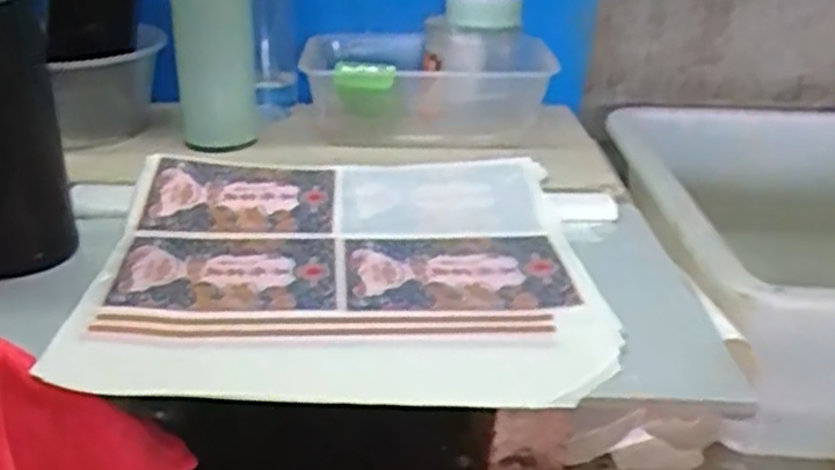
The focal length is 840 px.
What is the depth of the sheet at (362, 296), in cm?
53.8
